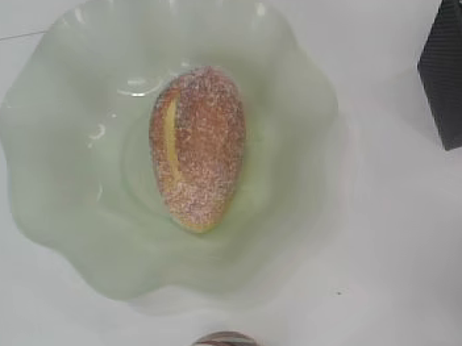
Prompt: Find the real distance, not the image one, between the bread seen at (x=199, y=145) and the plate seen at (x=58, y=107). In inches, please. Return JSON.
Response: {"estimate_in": 4.5}

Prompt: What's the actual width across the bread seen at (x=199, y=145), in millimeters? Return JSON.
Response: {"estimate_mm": 60}

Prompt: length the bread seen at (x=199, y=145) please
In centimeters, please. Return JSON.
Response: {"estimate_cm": 10.9}

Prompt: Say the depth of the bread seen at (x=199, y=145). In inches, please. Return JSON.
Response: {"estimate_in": 16.2}

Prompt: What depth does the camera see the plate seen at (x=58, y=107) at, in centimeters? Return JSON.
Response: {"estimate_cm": 44.8}

